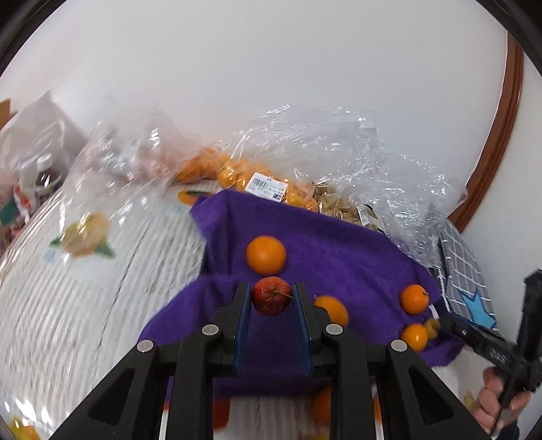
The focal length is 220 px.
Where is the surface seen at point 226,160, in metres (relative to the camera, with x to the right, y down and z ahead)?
(-0.072, -0.096, 0.332)

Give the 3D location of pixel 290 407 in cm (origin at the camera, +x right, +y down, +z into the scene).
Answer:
(1.5, 14.0, 11.7)

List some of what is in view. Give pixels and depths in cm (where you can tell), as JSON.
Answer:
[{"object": "red fruit", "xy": [272, 295], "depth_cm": 10.7}, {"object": "orange", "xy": [266, 254], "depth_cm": 20.4}, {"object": "tablecloth", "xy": [81, 288]}]

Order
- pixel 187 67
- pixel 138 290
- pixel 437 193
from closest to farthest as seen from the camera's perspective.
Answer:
pixel 138 290 < pixel 437 193 < pixel 187 67

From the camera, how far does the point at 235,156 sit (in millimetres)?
334

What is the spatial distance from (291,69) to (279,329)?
40.5cm

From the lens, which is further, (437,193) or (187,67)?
(187,67)

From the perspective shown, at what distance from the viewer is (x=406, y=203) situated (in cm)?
33.7

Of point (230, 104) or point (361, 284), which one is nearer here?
point (361, 284)

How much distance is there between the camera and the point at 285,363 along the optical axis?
5.61 inches

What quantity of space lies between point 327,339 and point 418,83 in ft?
1.784

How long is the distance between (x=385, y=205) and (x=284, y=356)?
0.996ft

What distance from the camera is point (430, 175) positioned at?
263 mm

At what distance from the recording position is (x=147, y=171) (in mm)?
224

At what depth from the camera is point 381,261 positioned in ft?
1.006

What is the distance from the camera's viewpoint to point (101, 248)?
167 millimetres

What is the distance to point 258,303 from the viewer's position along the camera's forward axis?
108mm

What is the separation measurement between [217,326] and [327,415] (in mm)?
108
